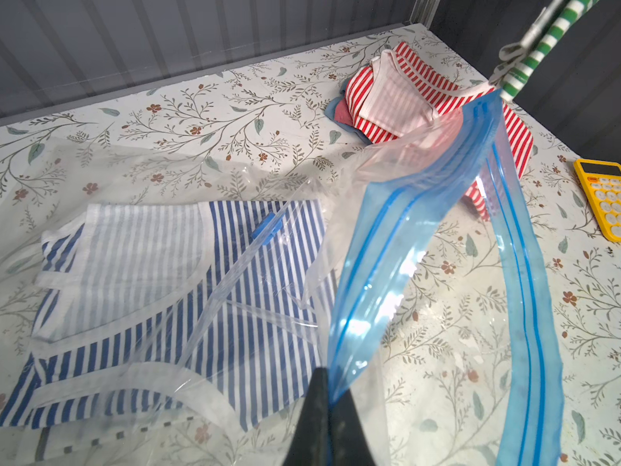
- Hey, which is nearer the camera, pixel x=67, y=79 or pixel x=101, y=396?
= pixel x=101, y=396
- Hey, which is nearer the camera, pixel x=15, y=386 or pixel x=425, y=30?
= pixel x=15, y=386
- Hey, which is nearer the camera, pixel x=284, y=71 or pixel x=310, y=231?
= pixel x=310, y=231
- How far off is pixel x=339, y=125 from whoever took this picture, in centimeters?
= 41.8
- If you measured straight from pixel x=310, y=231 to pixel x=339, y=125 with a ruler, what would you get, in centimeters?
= 19.3
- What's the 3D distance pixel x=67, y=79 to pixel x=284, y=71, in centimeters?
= 32.3
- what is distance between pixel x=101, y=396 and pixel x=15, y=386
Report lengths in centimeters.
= 7.4
